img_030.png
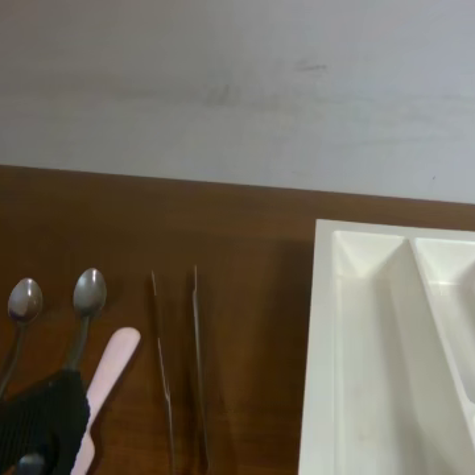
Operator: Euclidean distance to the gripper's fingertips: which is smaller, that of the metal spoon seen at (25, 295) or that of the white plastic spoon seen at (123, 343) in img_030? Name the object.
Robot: white plastic spoon
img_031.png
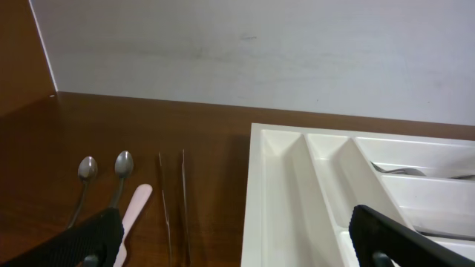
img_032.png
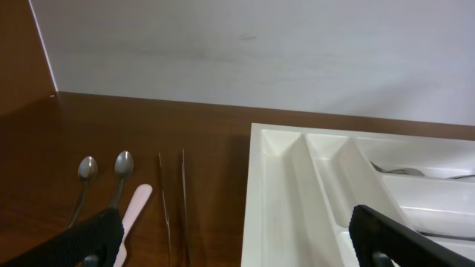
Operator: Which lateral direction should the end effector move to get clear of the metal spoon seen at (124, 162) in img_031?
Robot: right
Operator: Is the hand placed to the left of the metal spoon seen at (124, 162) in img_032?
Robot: No
